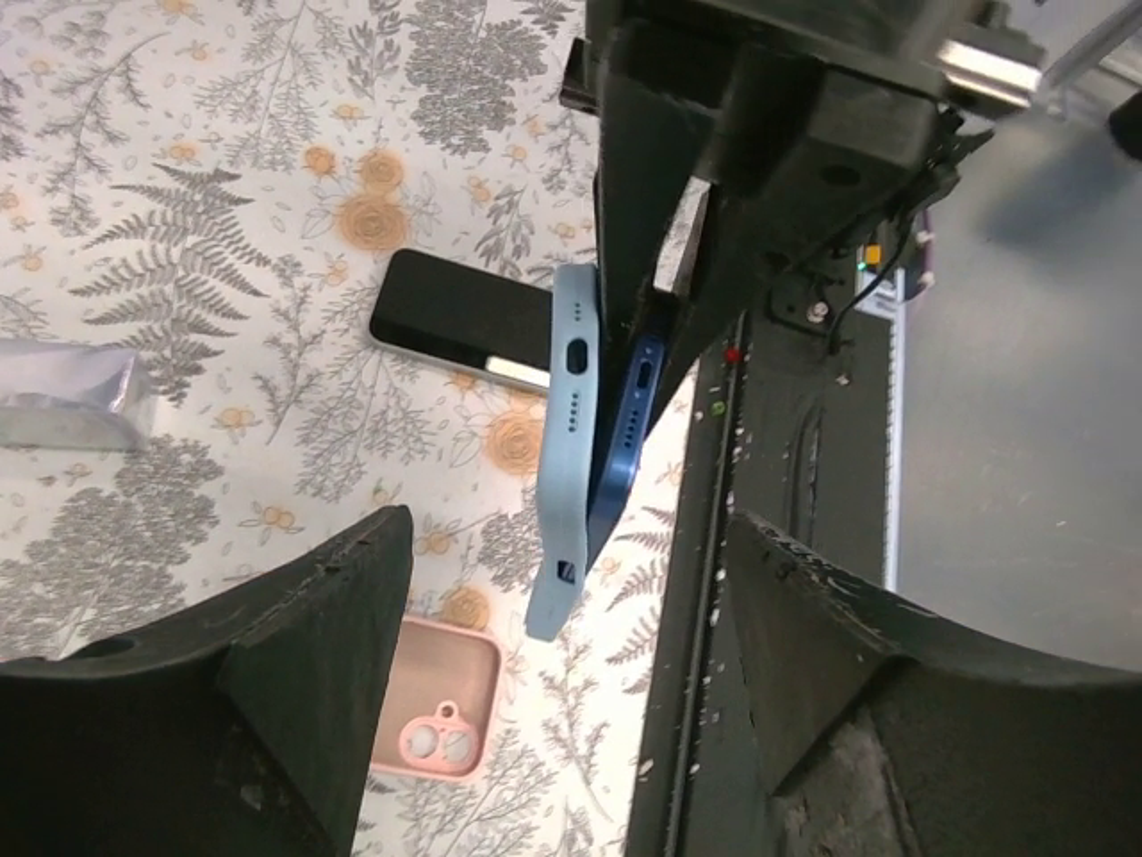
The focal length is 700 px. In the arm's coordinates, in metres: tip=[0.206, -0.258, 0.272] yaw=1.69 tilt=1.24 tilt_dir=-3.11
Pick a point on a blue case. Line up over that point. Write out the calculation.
Blue case: pixel (573, 393)
Spot straight below the gripper: (541, 545)
Error right in the picture ≈ 0.003 m
Error up in the picture ≈ 0.033 m
Picture right, in the arm's axes = (cos(yaw), sin(yaw)) = (cos(1.69), sin(1.69)) = (-0.119, 0.993)
Picture up, in the arm's axes = (-sin(yaw), cos(yaw)) = (-0.993, -0.119)
Move = error right × picture right + error up × picture up = 0.003 × (-0.119, 0.993) + 0.033 × (-0.993, -0.119) = (-0.033, -0.001) m
New position = tip + move = (0.206, -0.258) + (-0.033, -0.001) = (0.173, -0.259) m
Length of the move = √((-0.033)² + (-0.001)²) = 0.033 m
Lined up already (within 0.02 m)? 0.033 ≥ 0.02, so no
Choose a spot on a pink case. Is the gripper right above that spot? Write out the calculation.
Pink case: pixel (438, 706)
Spot straight below the gripper: (541, 545)
Error right in the picture ≈ 0.000 m
Error up in the picture ≈ -0.038 m
Picture right, in the arm's axes = (cos(yaw), sin(yaw)) = (cos(1.69), sin(1.69)) = (-0.119, 0.993)
Picture up, in the arm's axes = (-sin(yaw), cos(yaw)) = (-0.993, -0.119)
Move = error right × picture right + error up × picture up = 0.000 × (-0.119, 0.993) + (-0.038) × (-0.993, -0.119) = (0.038, 0.005) m
New position = tip + move = (0.206, -0.258) + (0.038, 0.005) = (0.244, -0.253) m
Length of the move = √(0.038² + 0.005²) = 0.038 m
Lined up (within 0.02 m)? 0.038 ≥ 0.02, so no
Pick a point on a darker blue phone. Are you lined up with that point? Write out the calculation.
Darker blue phone: pixel (625, 450)
Spot straight below the gripper: (541, 545)
Error right in the picture ≈ 0.015 m
Error up in the picture ≈ 0.019 m
Picture right, in the arm's axes = (cos(yaw), sin(yaw)) = (cos(1.69), sin(1.69)) = (-0.119, 0.993)
Picture up, in the arm's axes = (-sin(yaw), cos(yaw)) = (-0.993, -0.119)
Move = error right × picture right + error up × picture up = 0.015 × (-0.119, 0.993) + 0.019 × (-0.993, -0.119) = (-0.021, 0.013) m
New position = tip + move = (0.206, -0.258) + (-0.021, 0.013) = (0.185, -0.245) m
Length of the move = √((-0.021)² + 0.013²) = 0.025 m
Lined up (within 0.02 m)? 0.025 ≥ 0.02, so no
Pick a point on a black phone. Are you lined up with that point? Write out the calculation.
Black phone: pixel (457, 316)
Spot straight below the gripper: (541, 545)
Error right in the picture ≈ -0.008 m
Error up in the picture ≈ 0.188 m
Picture right, in the arm's axes = (cos(yaw), sin(yaw)) = (cos(1.69), sin(1.69)) = (-0.119, 0.993)
Picture up, in the arm's axes = (-sin(yaw), cos(yaw)) = (-0.993, -0.119)
Move = error right × picture right + error up × picture up = -0.008 × (-0.119, 0.993) + 0.188 × (-0.993, -0.119) = (-0.186, -0.030) m
New position = tip + move = (0.206, -0.258) + (-0.186, -0.030) = (0.020, -0.288) m
Length of the move = √((-0.186)² + (-0.030)²) = 0.188 m
Lined up (within 0.02 m)? 0.188 ≥ 0.02, so no
